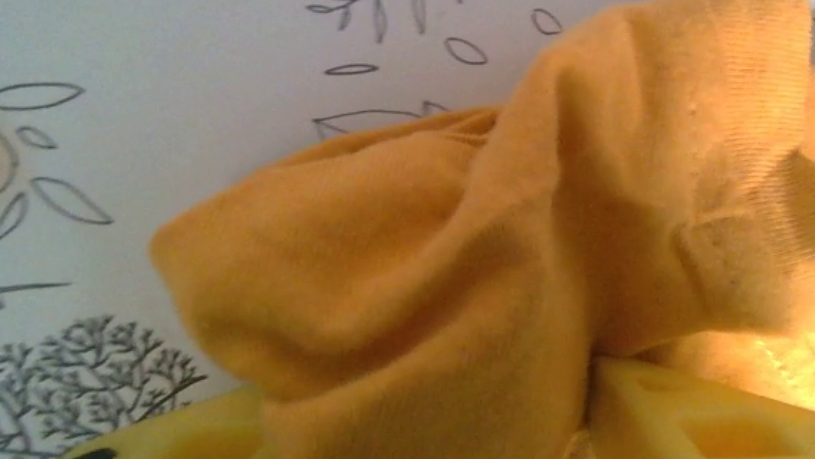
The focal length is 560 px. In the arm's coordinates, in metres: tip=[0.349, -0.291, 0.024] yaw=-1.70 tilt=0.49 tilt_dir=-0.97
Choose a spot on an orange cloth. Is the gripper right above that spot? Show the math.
Orange cloth: at (417, 284)
Spot straight below the gripper: (475, 381)
Gap right in the image ≈ -0.015 m
Gap up in the image ≈ 0.025 m
Image right, in the arm's axes = (cos(yaw), sin(yaw)) = (cos(-1.70), sin(-1.70)) = (-0.129, -0.992)
Image up, in the arm's axes = (-sin(yaw), cos(yaw)) = (0.992, -0.129)
Move = gap right × image right + gap up × image up = -0.015 × (-0.129, -0.992) + 0.025 × (0.992, -0.129) = (0.027, 0.012) m
Goal = tip + move = (0.349, -0.291) + (0.027, 0.012) = (0.376, -0.279) m
Distance to move = √(0.027² + 0.012²) = 0.030 m
Lined up (within 0.02 m)? 0.030 ≥ 0.02, so no
